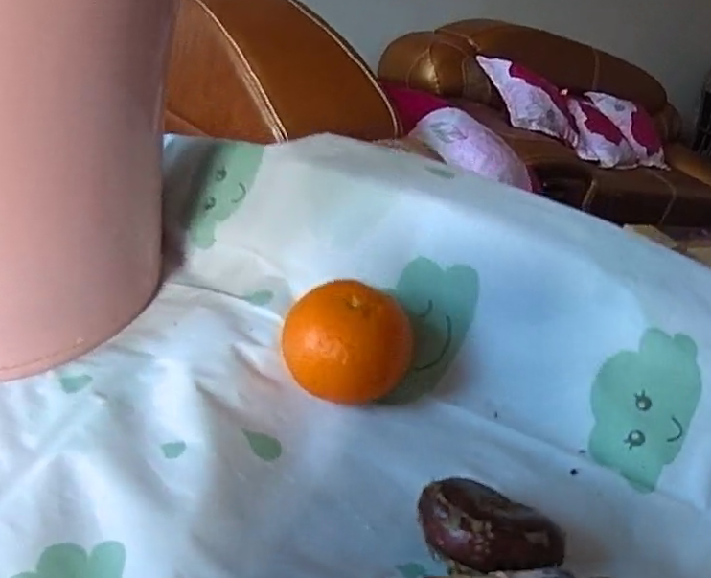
I'd like to know the distance between the orange @ column 346, row 341 and the dark fruit @ column 490, row 528. (Unit: millimetres) Answer in a sentence.
=> They're about 84 millimeters apart.
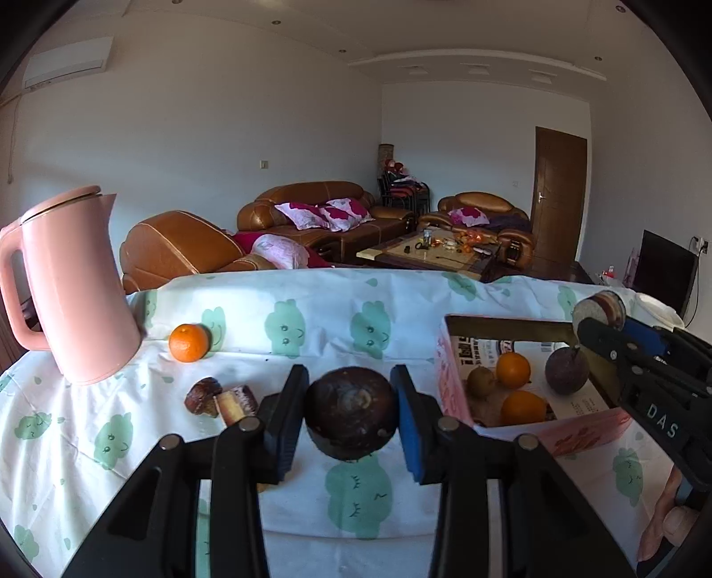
I'd like to know the distance between the dark round fruit @ column 352, row 411 and point column 274, row 125. (Unit: millimetres) Answer in a sentence.
=> They're about 3175 millimeters apart.
